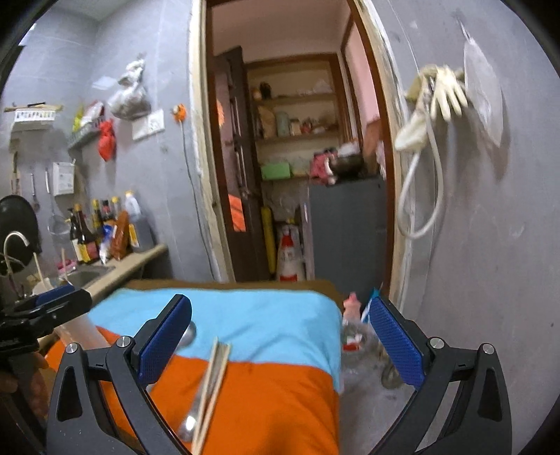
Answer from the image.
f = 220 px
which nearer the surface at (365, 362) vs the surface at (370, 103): The surface at (365, 362).
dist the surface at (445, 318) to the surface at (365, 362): 53.0cm.
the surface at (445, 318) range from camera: 54.9cm.
